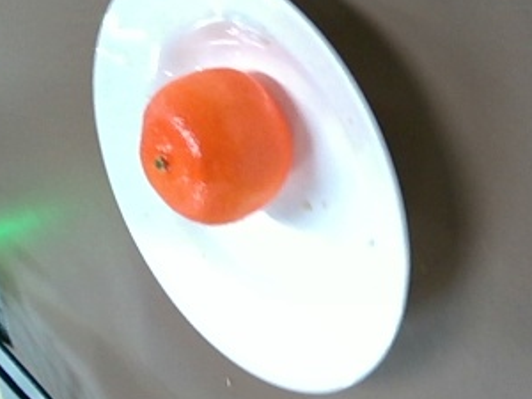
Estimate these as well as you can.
1. Is the white plate located at <293, 289> located up or down from the orange located at <215, 151>, as seen in the picture?
Options: down | up
down
2. Does the orange located at <215, 151> have a width above 160mm?
Options: Yes | No
No
